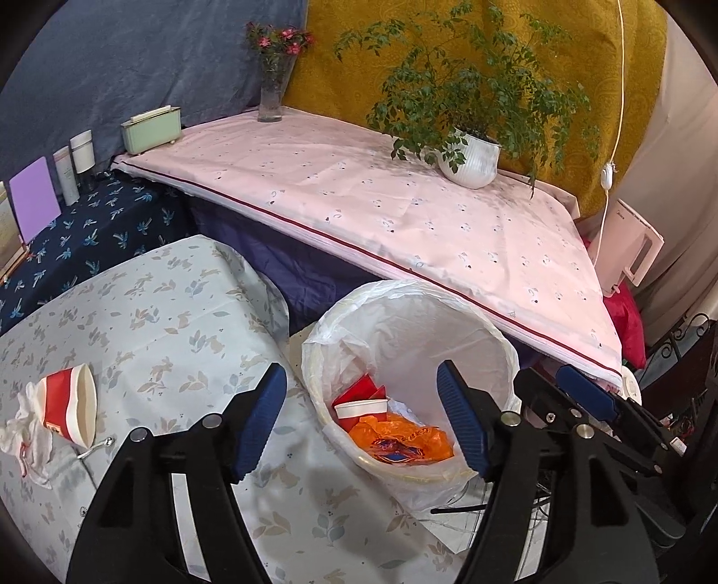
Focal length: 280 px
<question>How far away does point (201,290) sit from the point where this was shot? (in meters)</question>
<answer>Around 0.312 m</answer>
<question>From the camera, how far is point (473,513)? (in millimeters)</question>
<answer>Around 695 mm</answer>
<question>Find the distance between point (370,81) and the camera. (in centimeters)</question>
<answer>Around 77.0 cm</answer>
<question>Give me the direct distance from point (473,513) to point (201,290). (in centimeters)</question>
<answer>Around 108.2 cm</answer>
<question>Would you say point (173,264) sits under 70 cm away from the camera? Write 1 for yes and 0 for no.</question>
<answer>1</answer>
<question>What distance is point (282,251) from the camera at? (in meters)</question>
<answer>Around 0.663 m</answer>
